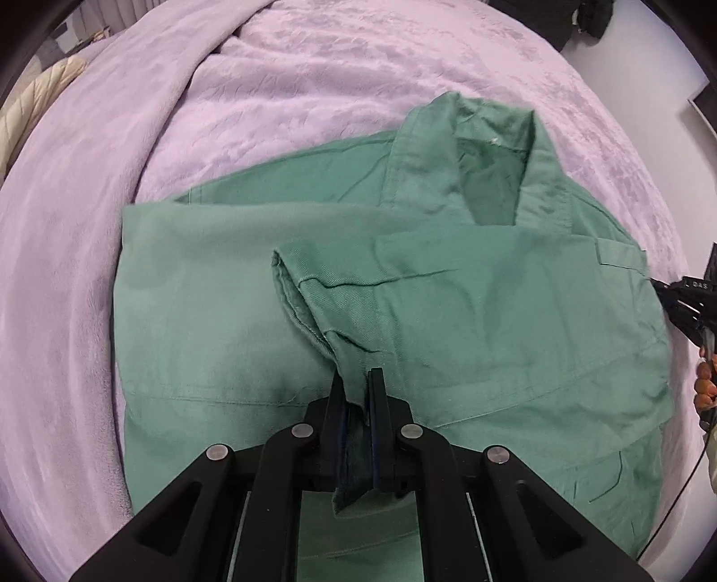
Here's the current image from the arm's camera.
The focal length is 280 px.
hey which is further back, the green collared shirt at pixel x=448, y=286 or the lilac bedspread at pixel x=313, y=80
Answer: The lilac bedspread
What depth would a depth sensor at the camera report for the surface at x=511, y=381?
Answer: Approximately 140 millimeters
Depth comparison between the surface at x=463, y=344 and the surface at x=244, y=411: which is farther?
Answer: The surface at x=463, y=344
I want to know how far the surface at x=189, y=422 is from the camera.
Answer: Approximately 112 millimeters
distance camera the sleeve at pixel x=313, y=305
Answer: Approximately 125 millimeters
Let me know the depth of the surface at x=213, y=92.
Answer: Approximately 183 millimeters
